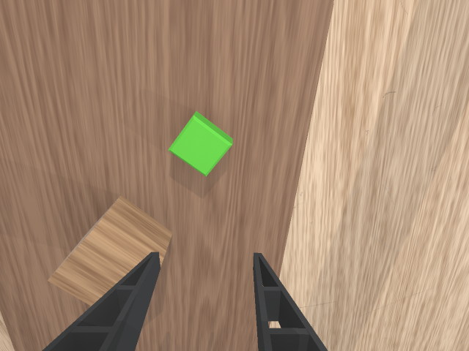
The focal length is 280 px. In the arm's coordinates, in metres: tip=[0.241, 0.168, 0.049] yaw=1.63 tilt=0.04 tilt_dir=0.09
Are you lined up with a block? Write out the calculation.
Block: at (201, 144)
Going straight down, the gripper lands at: (220, 165)
Error right in the image ≈ -0.009 m
Error up in the image ≈ 0.019 m
Image right, in the arm's axes = (cos(yaw), sin(yaw)) = (cos(1.63), sin(1.63)) = (-0.059, 0.998)
Image up, in the arm's axes = (-sin(yaw), cos(yaw)) = (-0.998, -0.059)
Move = error right * image right + error up * image up = -0.009 * (-0.059, 0.998) + 0.019 * (-0.998, -0.059) = (-0.018, -0.010) m
Target = tip + move = (0.241, 0.168) + (-0.018, -0.010) = (0.223, 0.158) m
Length of the move = sqrt((-0.018)^2 + (-0.010)^2) = 0.021 m
Lined up (within 0.02 m)? 0.021 >= 0.02, so no
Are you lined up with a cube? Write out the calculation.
Cube: at (111, 251)
Going straight down, the gripper lands at: (220, 165)
Error right in the image ≈ -0.057 m
Error up in the image ≈ -0.033 m
Image right, in the arm's axes = (cos(yaw), sin(yaw)) = (cos(1.63), sin(1.63)) = (-0.059, 0.998)
Image up, in the arm's axes = (-sin(yaw), cos(yaw)) = (-0.998, -0.059)
Move = error right * image right + error up * image up = -0.057 * (-0.059, 0.998) + (-0.033) * (-0.998, -0.059) = (0.036, -0.055) m
Target = tip + move = (0.241, 0.168) + (0.036, -0.055) = (0.277, 0.113) m
Length of the move = sqrt(0.036^2 + (-0.055)^2) = 0.066 m
Lined up (within 0.02 m)? 0.066 >= 0.02, so no
